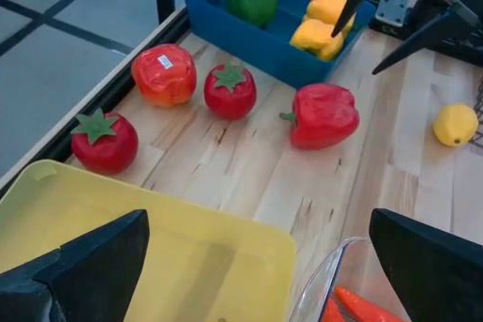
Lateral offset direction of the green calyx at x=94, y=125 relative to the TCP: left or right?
Left
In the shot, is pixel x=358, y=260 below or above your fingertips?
Below
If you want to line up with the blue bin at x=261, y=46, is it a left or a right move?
Right
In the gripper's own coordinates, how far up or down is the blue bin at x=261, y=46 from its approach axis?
Up 7.6 cm
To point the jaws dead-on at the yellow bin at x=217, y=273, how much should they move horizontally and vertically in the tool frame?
Left 2.6 cm, down 14.6 cm
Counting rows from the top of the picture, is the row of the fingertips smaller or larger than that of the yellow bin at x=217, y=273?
Smaller
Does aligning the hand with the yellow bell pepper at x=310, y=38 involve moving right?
Yes
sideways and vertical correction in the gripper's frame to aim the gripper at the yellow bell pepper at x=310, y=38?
Right 9.7 cm, up 8.5 cm
